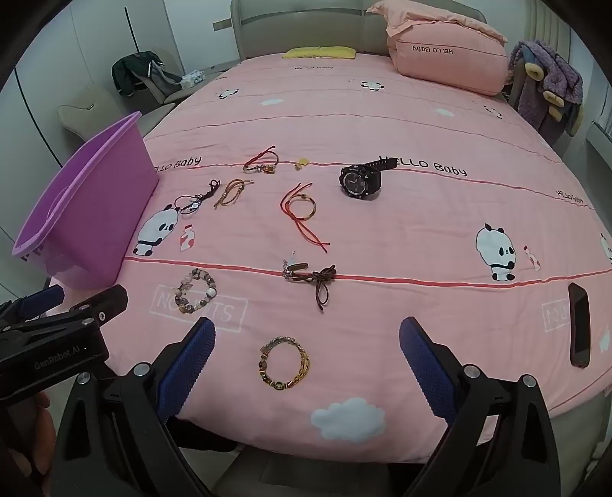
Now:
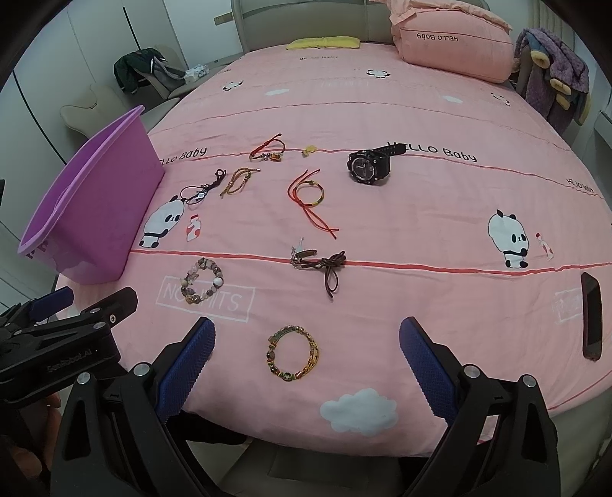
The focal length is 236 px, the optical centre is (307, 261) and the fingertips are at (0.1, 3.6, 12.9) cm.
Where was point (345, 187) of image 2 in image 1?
[337, 202]
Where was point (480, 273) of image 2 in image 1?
[467, 286]
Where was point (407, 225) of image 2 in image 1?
[396, 239]
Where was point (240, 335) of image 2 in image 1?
[232, 345]
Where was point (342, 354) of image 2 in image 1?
[332, 364]
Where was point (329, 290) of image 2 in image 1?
[320, 303]
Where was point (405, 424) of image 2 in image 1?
[393, 432]
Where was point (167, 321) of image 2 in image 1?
[161, 330]
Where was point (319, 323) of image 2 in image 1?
[309, 335]
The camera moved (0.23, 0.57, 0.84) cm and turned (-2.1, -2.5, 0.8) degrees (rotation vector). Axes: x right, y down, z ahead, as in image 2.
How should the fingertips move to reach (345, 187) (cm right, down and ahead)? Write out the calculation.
In image 1: (337, 202)
Lens distortion: small
Corrected for the turn = (337, 202) rotated by (2.1, 2.5, -0.8) degrees = (347, 192)
Shift in y = 192 - 187 = 5 px, too small to triangulate
Estimated depth ~ 34.6 cm
Right of the camera ~ 5.9 cm
Down from the camera ~ -11.2 cm
From the fingertips = (right, down, depth) - fingertips = (5.9, -11.2, 34.6) - (0.1, 3.6, 12.9) = (5.8, -14.8, 21.7) cm
Would the fingertips close on that exact spot? no
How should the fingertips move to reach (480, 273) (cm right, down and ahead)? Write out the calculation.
In image 1: (467, 286)
Lens distortion: too large to triangulate
Estimated depth ~ 24.2 cm
Right of the camera ~ 22.1 cm
Down from the camera ~ 1.6 cm
From the fingertips = (right, down, depth) - fingertips = (22.1, 1.6, 24.2) - (0.1, 3.6, 12.9) = (22.0, -2.0, 11.3) cm
Would the fingertips close on that exact spot? no
